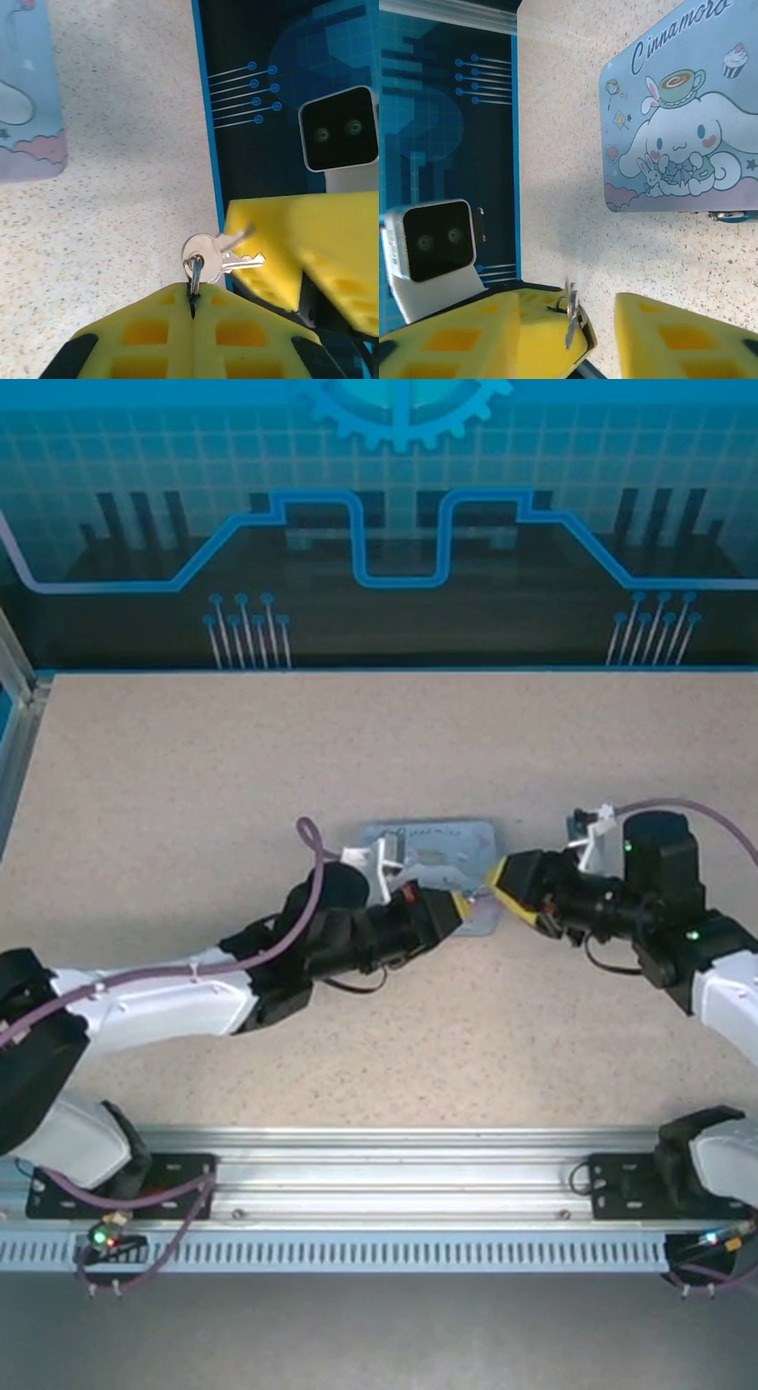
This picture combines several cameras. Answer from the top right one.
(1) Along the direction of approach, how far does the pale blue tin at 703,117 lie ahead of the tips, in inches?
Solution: Around 4.4in.
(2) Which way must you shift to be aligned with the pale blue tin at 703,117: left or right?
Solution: Right.
